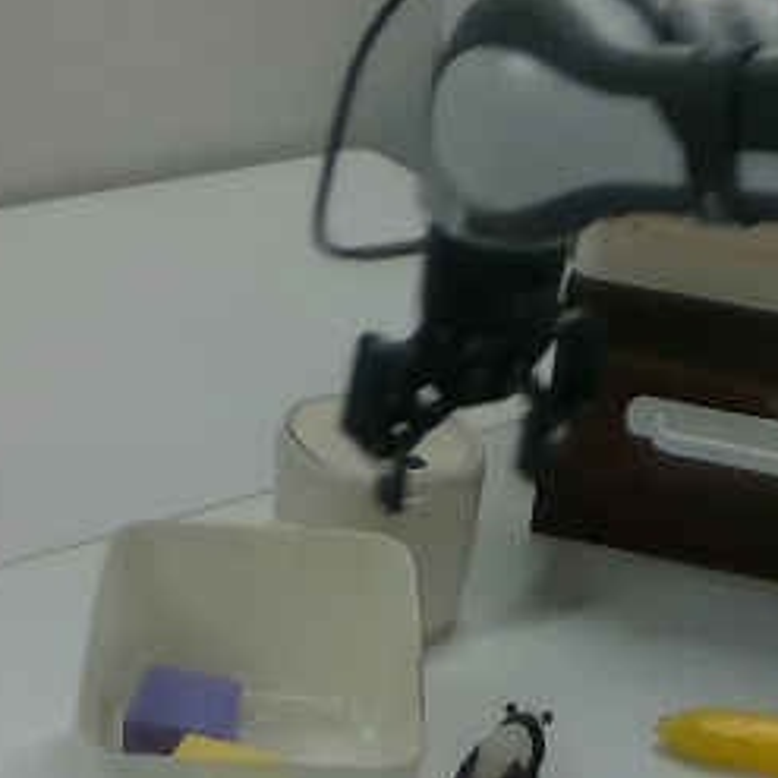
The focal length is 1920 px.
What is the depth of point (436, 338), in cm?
97.8
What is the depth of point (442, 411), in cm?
99.8
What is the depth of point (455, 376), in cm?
99.4
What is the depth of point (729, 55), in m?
0.719
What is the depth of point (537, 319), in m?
0.965
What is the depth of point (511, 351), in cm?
100.5
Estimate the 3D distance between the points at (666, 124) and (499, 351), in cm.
28.0
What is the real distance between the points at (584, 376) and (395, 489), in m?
0.121
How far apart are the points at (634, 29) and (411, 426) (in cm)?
27.9
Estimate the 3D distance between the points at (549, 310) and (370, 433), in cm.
11.1
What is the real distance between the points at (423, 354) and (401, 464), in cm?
6.3
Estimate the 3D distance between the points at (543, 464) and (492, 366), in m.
0.084
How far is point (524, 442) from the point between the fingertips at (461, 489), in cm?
4.7
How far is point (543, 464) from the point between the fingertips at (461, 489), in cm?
4.8
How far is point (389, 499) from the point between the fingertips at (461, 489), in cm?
5.2
